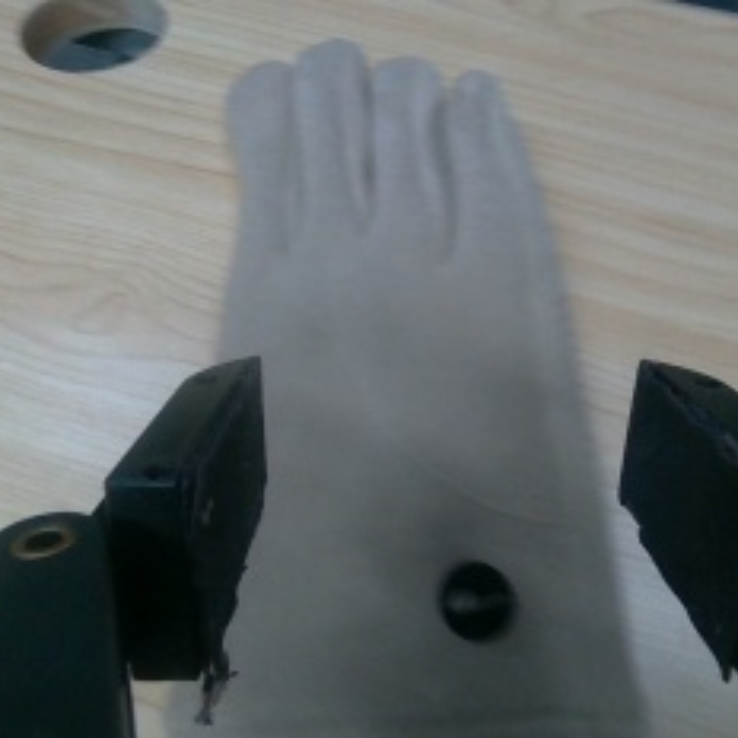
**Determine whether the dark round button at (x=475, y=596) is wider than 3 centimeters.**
no

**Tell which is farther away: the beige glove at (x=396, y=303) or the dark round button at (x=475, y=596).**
beige glove

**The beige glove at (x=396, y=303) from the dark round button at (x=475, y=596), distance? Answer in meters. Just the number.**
0.066

